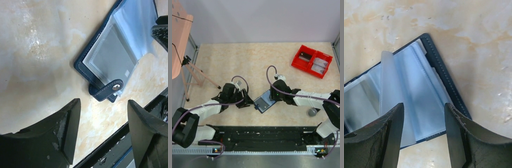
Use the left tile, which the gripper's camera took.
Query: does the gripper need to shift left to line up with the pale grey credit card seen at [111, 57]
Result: No.
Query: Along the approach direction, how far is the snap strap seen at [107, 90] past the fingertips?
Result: Roughly 30 millimeters.
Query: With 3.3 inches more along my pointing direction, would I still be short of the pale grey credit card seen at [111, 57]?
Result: No.
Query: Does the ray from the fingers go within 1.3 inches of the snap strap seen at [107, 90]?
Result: Yes.
